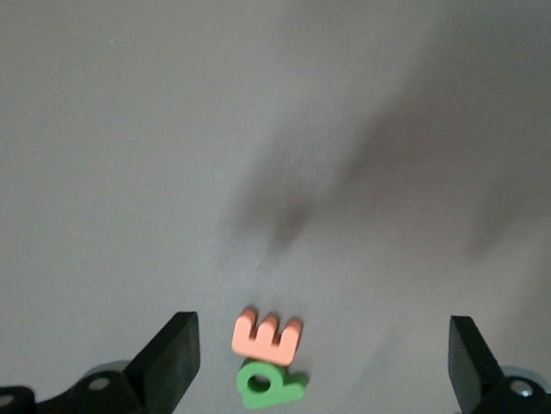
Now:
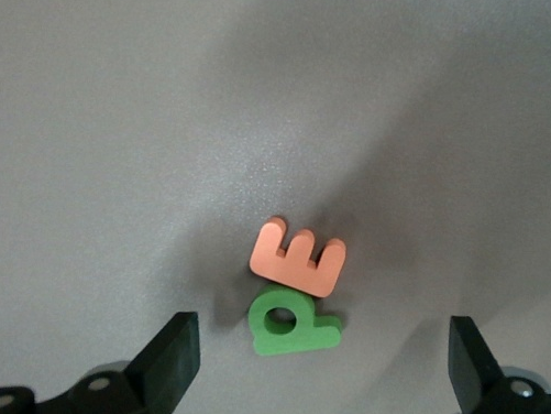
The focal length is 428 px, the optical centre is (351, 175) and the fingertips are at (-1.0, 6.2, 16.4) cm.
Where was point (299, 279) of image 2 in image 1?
[268, 353]
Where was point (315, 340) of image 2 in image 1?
[286, 395]
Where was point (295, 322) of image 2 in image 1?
[270, 383]
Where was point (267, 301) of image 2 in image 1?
[248, 371]
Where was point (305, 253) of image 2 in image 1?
[269, 335]
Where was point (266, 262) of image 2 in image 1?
[243, 344]
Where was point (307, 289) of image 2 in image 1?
[274, 359]
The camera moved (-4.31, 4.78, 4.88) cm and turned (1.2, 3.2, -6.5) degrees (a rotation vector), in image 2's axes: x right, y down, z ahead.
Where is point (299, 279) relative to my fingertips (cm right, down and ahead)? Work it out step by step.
Match in image 1: (268, 353)
Lens distortion: small
Corrected for the turn = (268, 353) rotated by (-1.2, -3.2, 6.5) degrees = (221, 354)
Shift in x = 221 - 299 = -78 px
Pixels from centre = 221 - 351 = -130 px
Depth = (focal length * move right - pixels from centre * move ahead) / shift = (428 * (-4.31) - (-130) * 4.88) / (-78) = (-1844.68 - (-634.4)) / (-78) = -1210.28 / (-78) = 15.5 cm
Right of the camera = (x - centre x) * depth / focal length = (299 - 351) * 15.5 / 428 = -1.9 cm
Down from the camera = (y - centre y) * depth / focal length = (279 - 175) * 15.5 / 428 = 3.8 cm
Offset = (right, down, depth) - fingertips = (-1.9, 3.8, 15.5) - (-1.0, 6.2, 16.4) = (-0.9, -2.4, -0.9) cm
Between the fingers? no
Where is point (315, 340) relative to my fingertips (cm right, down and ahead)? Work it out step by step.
Match in image 1: (286, 395)
Lens distortion: small
Corrected for the turn = (286, 395) rotated by (-1.2, -3.2, 6.5) degrees = (235, 399)
Shift in x = 235 - 315 = -80 px
Pixels from centre = 235 - 351 = -116 px
Depth = (focal length * move right - pixels from centre * move ahead) / shift = (428 * (-4.31) - (-116) * 4.88) / (-80) = (-1844.68 - (-566.08)) / (-80) = -1278.6 / (-80) = 16.0 cm
Right of the camera = (x - centre x) * depth / focal length = (315 - 351) * 16.0 / 428 = -1.3 cm
Down from the camera = (y - centre y) * depth / focal length = (340 - 175) * 16.0 / 428 = 6.2 cm
Offset = (right, down, depth) - fingertips = (-1.3, 6.2, 16.0) - (-1.0, 6.2, 16.4) = (-0.3, 0.0, -0.4) cm
Between the fingers? yes
